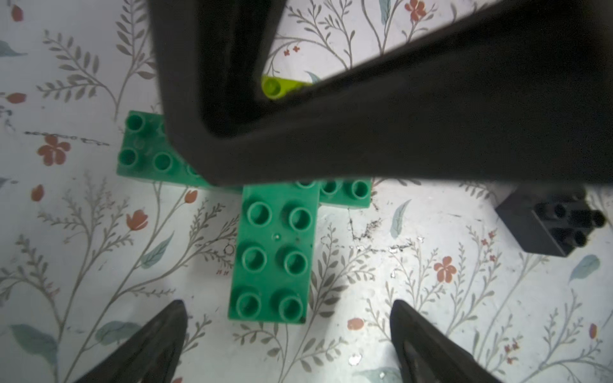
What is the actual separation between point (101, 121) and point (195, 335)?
0.117m

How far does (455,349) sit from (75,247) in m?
0.165

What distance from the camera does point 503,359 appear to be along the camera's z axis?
0.118m

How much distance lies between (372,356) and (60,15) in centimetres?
24.6

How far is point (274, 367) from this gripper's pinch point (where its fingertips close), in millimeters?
37

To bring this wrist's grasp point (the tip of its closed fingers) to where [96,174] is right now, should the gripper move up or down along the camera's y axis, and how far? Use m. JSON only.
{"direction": "up", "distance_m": 0.058}

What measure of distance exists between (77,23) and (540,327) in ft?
1.012

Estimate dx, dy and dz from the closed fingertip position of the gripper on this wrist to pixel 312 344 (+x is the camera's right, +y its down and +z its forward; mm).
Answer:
(11, 24, 15)

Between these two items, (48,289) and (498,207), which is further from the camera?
(498,207)

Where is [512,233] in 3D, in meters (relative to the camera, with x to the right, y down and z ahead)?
(0.129, 0.024, 0.125)

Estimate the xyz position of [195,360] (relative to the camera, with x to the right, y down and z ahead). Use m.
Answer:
(-0.047, 0.080, 0.106)

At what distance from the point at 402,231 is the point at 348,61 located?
99 millimetres

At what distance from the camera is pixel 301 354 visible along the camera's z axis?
109mm

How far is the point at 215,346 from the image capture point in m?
0.107

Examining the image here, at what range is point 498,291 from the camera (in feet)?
0.398

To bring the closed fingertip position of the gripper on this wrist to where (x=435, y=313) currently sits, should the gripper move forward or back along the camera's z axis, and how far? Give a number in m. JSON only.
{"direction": "forward", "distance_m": 0.022}

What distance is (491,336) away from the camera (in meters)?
0.119

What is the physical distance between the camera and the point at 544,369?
120 mm

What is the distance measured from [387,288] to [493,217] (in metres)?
0.076

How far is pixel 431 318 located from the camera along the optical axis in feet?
0.383

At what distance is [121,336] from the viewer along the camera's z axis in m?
0.105

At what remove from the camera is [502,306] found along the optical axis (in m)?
0.121

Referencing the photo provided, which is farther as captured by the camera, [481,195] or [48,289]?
[481,195]

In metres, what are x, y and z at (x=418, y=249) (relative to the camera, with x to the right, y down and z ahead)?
(0.071, 0.031, 0.120)
